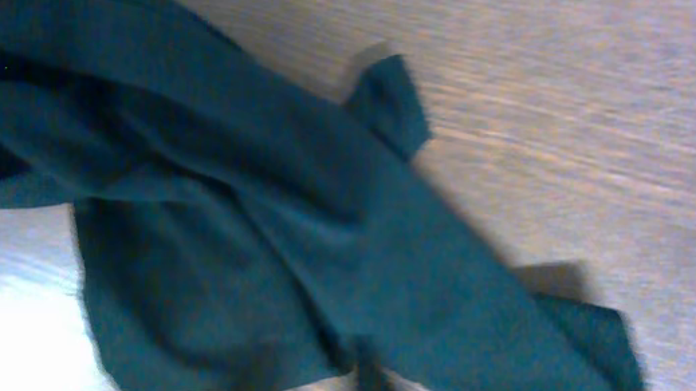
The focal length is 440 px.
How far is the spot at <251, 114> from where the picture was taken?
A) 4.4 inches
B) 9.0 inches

B

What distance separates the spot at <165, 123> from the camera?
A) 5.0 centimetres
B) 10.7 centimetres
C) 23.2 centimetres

C

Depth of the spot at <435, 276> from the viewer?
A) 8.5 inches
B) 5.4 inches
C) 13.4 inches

A

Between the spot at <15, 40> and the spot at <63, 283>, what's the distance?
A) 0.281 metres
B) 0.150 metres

B

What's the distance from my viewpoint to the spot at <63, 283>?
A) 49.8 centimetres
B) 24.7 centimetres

B

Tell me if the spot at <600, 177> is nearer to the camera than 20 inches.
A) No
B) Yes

B

